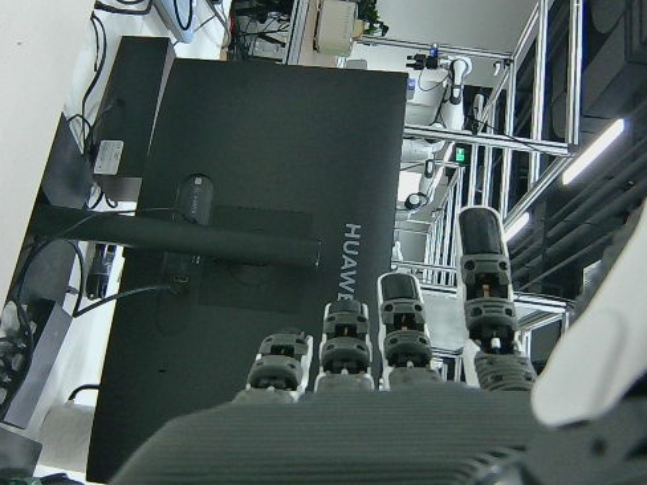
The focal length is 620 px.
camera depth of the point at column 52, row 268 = 76 cm
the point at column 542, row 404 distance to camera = 9 cm
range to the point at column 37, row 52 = 54 cm
